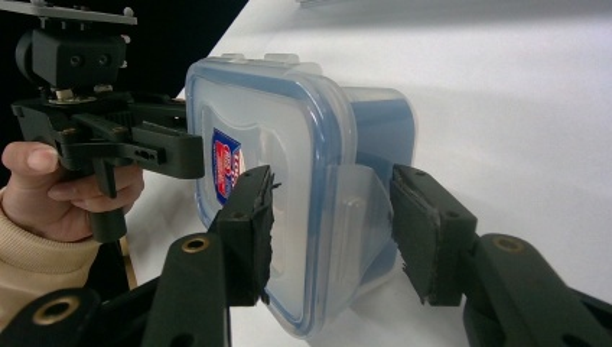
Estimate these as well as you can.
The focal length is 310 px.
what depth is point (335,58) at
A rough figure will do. Approximately 25 centimetres.
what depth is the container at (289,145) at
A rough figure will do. Approximately 10 centimetres.
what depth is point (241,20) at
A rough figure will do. Approximately 44 centimetres.
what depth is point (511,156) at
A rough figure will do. Approximately 13 centimetres.
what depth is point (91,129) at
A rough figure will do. Approximately 18 centimetres.
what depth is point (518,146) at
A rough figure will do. Approximately 13 centimetres.
